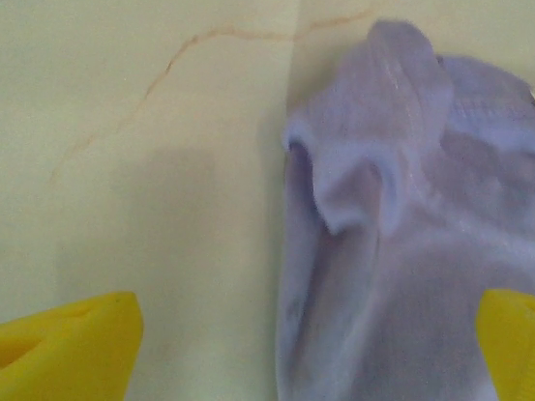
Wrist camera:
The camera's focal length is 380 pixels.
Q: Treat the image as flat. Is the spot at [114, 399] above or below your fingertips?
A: below
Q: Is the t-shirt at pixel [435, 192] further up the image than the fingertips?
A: yes
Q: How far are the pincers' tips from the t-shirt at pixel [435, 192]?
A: 6.5 cm
